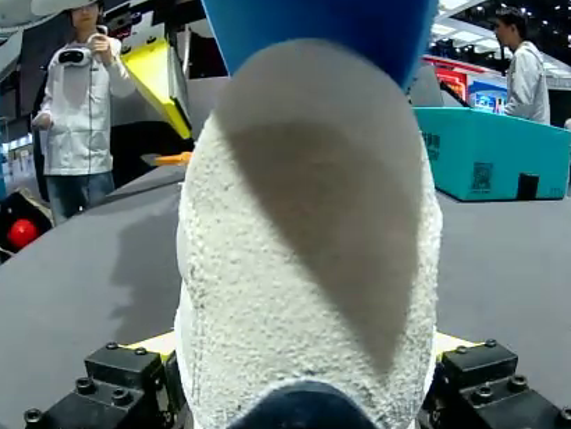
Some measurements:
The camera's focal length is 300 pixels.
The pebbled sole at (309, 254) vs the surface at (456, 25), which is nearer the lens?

The pebbled sole at (309, 254).

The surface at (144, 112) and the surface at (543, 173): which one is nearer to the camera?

The surface at (543, 173).

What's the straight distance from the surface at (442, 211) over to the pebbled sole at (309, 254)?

14.2 inches.

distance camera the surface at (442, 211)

13.8 inches.

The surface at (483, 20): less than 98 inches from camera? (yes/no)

No.

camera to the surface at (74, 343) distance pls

5.4 inches.

